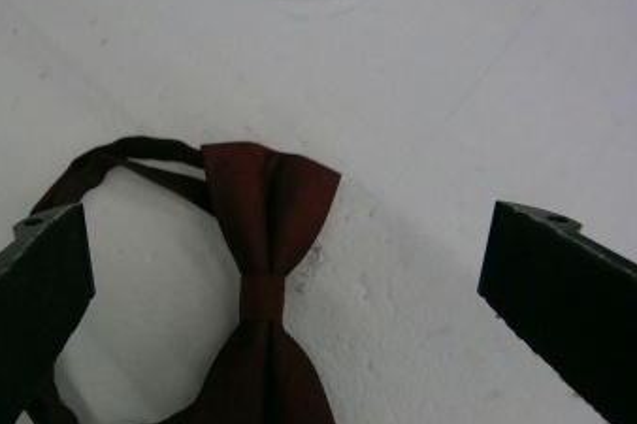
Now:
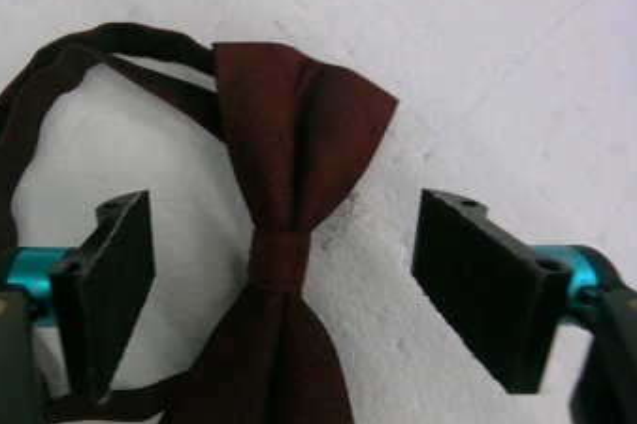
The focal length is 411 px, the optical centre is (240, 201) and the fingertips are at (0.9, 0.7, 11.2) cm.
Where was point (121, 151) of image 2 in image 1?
[135, 230]
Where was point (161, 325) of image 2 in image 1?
[174, 366]
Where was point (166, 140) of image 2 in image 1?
[169, 219]
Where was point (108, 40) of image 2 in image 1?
[123, 149]
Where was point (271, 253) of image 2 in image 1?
[255, 291]
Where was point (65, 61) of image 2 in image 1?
[93, 165]
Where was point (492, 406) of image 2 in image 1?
[455, 413]
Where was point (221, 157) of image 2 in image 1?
[213, 227]
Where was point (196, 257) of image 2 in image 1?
[199, 307]
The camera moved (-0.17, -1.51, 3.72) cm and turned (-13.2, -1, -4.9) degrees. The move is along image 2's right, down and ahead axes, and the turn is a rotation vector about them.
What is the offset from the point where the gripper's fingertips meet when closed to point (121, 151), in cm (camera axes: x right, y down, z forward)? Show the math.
In image 1: (135, 230)
Lens distortion: small
Without the rotation = (135, 230) rotated by (13.2, 1, 4.9) degrees = (143, 126)
Disparity in y = 126 - 151 = -25 px
Pixels from centre = 126 - 201 = -75 px
Depth = (focal length * move down - pixels from centre * move ahead) / disparity = (411 * (-1.51) - (-75) * 3.72) / (-25) = (-620.61 - (-279)) / (-25) = -341.61 / (-25) = 13.7 cm
Right of the camera = (x - centre x) * depth / focal length = (121 - 240) * 13.7 / 411 = -4.0 cm
Down from the camera = (y - centre y) * depth / focal length = (151 - 201) * 13.7 / 411 = -1.7 cm
From the fingertips = (right, down, depth) - fingertips = (-4.0, -1.7, 13.7) - (0.9, 0.7, 11.2) = (-4.9, -2.4, 2.5) cm
Between the fingers? no
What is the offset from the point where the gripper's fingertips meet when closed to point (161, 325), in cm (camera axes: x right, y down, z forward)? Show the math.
In image 1: (174, 366)
Lens distortion: small
Without the rotation = (174, 366) rotated by (13.2, 1, 4.9) degrees = (176, 258)
Disparity in y = 258 - 325 = -67 px
Pixels from centre = 258 - 201 = 57 px
Depth = (focal length * move down - pixels from centre * move ahead) / disparity = (411 * (-1.51) - 57 * 3.72) / (-67) = (-620.61 - 212.04) / (-67) = -832.65 / (-67) = 12.4 cm
Right of the camera = (x - centre x) * depth / focal length = (161 - 240) * 12.4 / 411 = -2.4 cm
Down from the camera = (y - centre y) * depth / focal length = (325 - 201) * 12.4 / 411 = 3.7 cm
From the fingertips = (right, down, depth) - fingertips = (-2.4, 3.7, 12.4) - (0.9, 0.7, 11.2) = (-3.3, 3.0, 1.2) cm
Between the fingers? no
